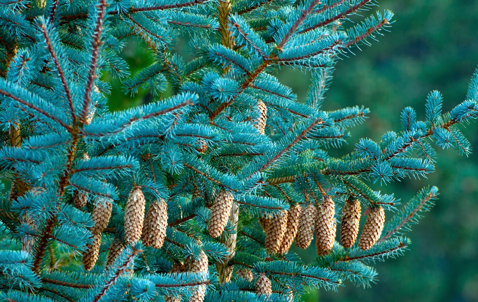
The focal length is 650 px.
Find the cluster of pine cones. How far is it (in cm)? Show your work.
Location: (322, 227)
Edge pixels: (265, 230), (384, 221)
Size in the image = √((384 − 265)² + (230 − 221)²) = 119 px
Actual size ≈ 17.4 cm
Depth = focal length × actual size / size in the image = 650 × 17.4 / 119 = 95.0 cm
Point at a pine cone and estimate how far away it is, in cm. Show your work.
Location: (325, 226)
Edge pixels: (323, 254), (327, 196)
Size in the image = √((327 − 323)² + (254 − 196)²) = 58 px
Actual size ≈ 8.4 cm
Depth = focal length × actual size / size in the image = 650 × 8.4 / 58 = 94.1 cm
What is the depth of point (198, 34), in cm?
97.6
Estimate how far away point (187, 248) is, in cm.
87.0
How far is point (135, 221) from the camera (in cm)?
79.3
